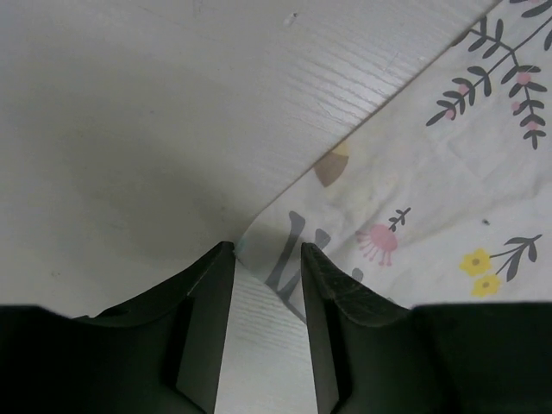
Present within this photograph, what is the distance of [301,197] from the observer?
0.473 feet

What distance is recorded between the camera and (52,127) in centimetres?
13.3

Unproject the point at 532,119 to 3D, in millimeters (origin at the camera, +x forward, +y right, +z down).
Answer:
(140, 107, -39)

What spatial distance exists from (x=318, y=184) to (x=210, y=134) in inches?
1.93

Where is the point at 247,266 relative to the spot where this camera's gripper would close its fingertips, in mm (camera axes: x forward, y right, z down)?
(2, -8, 9)

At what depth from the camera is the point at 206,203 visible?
0.144 metres

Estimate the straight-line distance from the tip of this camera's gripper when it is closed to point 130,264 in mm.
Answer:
60

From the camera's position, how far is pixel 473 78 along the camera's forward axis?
0.442 ft

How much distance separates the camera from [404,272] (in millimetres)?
154

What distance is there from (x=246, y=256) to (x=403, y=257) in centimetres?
7.1

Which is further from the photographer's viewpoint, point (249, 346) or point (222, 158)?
point (249, 346)

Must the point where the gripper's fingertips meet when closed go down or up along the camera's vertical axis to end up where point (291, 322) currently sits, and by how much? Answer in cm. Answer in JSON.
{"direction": "down", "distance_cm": 3.6}

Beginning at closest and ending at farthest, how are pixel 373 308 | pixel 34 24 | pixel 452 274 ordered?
1. pixel 373 308
2. pixel 34 24
3. pixel 452 274

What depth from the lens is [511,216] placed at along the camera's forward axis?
150 mm

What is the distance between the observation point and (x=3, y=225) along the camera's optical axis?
14.2 cm

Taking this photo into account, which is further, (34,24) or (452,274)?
(452,274)

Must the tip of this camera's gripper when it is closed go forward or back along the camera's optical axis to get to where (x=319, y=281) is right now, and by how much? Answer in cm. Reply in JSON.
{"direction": "back", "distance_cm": 5.3}

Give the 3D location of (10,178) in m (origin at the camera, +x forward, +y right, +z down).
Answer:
(0.137, -0.110, -0.014)

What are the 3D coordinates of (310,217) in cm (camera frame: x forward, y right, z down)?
(14.6, 1.4, 0.3)

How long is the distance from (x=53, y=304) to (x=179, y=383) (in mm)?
116

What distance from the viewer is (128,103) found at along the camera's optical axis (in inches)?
5.19

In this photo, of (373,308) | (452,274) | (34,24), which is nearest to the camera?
(373,308)

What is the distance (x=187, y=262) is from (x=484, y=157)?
13.7 centimetres

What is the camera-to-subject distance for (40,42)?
4.91 inches

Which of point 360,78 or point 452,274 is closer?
point 360,78

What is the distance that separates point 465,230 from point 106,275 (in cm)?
16.2

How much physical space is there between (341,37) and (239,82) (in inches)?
1.69
